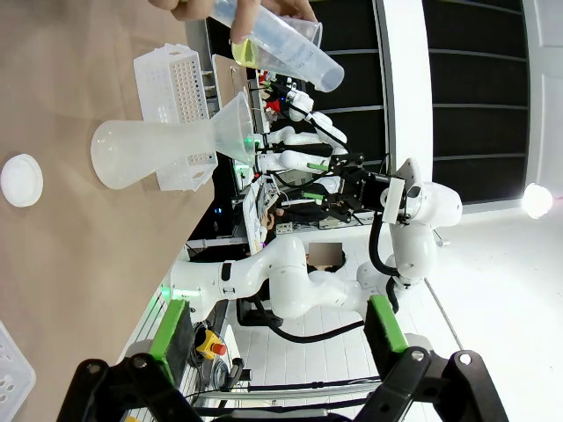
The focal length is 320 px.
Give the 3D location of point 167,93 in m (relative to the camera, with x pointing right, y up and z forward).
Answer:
(-0.201, 0.219, 0.516)

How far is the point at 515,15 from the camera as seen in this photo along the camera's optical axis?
317.2 centimetres

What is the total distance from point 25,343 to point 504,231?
4953mm

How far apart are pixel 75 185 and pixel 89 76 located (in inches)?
6.44

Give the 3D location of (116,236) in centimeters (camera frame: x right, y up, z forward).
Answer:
(-24.2, -2.9, 42.9)

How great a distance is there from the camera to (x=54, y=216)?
300 millimetres

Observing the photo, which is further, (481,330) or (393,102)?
(393,102)

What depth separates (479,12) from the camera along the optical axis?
325.4 cm

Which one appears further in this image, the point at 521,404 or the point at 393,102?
the point at 393,102

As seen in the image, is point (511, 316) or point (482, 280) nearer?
point (511, 316)

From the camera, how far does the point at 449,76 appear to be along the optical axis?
369.2 cm

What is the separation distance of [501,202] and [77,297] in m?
5.708

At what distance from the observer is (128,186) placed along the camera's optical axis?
0.479 m

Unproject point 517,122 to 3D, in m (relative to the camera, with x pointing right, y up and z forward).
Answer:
(3.773, 1.498, 3.923)

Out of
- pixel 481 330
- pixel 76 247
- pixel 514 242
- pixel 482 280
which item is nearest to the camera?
pixel 76 247

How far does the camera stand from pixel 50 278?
0.279m

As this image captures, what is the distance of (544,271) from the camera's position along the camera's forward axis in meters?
2.822

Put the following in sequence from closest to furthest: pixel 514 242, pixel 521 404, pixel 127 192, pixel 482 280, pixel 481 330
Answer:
1. pixel 127 192
2. pixel 521 404
3. pixel 481 330
4. pixel 482 280
5. pixel 514 242

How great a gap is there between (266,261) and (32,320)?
67.6cm

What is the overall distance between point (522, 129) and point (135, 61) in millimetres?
5553

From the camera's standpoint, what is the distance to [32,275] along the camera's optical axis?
9.93 inches

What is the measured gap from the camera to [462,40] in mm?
3460

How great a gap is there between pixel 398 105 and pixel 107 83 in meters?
4.106
